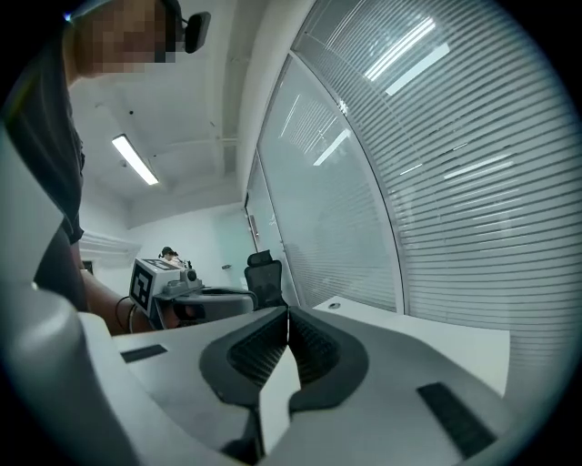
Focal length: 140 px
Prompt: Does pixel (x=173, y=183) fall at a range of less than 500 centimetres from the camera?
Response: yes

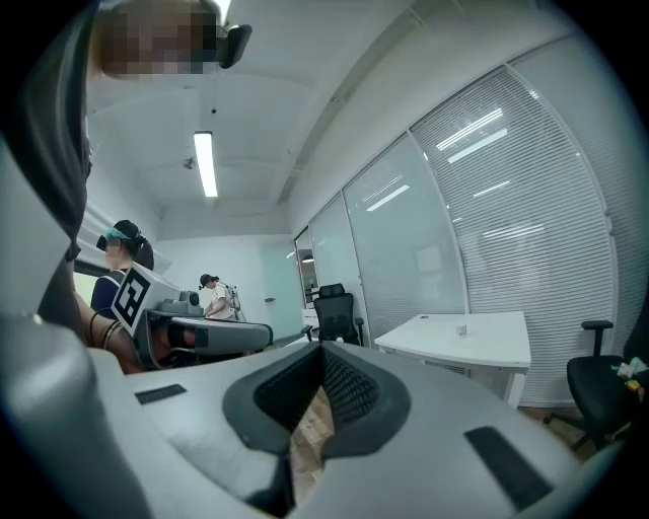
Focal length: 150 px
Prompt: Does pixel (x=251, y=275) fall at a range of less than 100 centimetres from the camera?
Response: no

